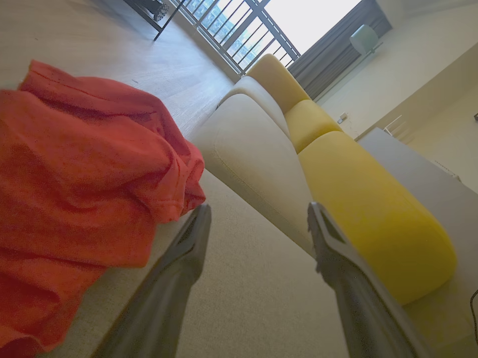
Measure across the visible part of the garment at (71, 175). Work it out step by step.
True size ~ 17.0 cm
Opposite edges: (71, 75), (71, 320)
Size in the image = 320 - 75 = 245 px
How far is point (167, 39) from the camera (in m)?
2.335
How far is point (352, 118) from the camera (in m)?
2.250
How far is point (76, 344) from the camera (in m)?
0.162
